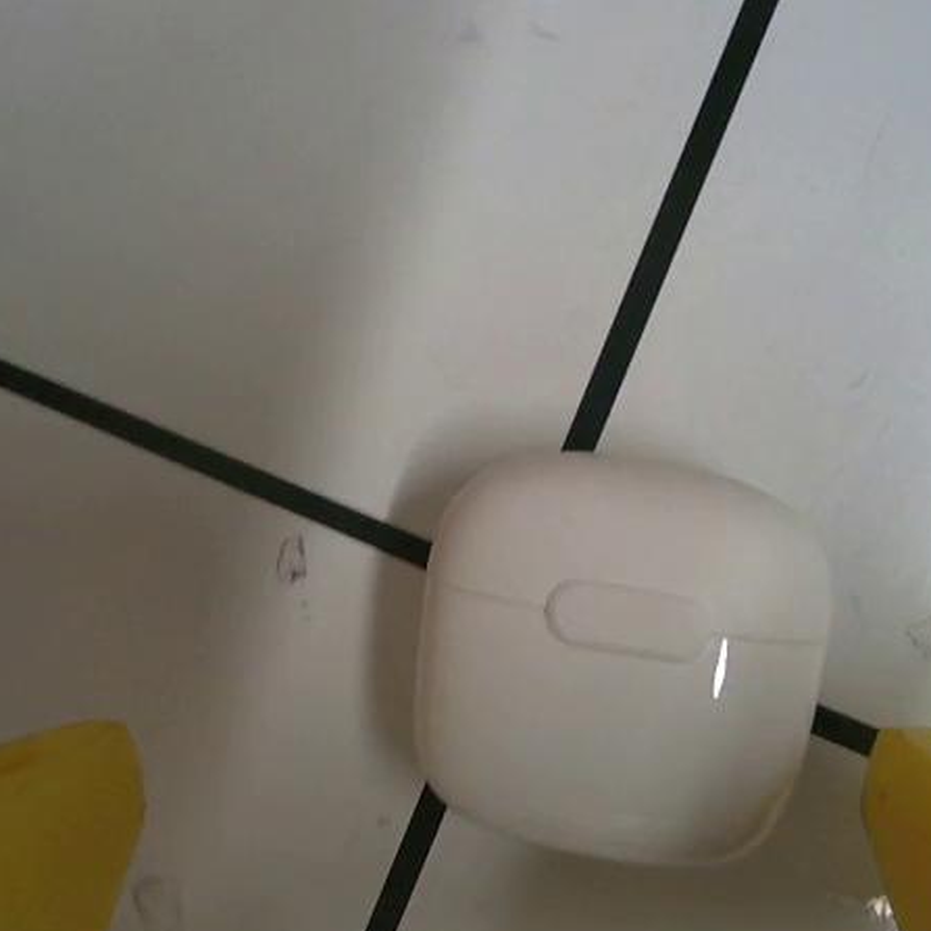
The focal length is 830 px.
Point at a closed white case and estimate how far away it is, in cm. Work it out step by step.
Position in the image: (619, 661)
Endpoints: (421, 625), (817, 691)
Size in the image = √((817 - 421)² + (691 - 625)²) = 401 px
Real size ≈ 4.5 cm
Distance = focal length · real size / size in the image = 830 · 4.5 / 401 = 9.3 cm
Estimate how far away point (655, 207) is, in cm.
10.3
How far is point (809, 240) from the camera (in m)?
0.101
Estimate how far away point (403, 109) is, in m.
0.106
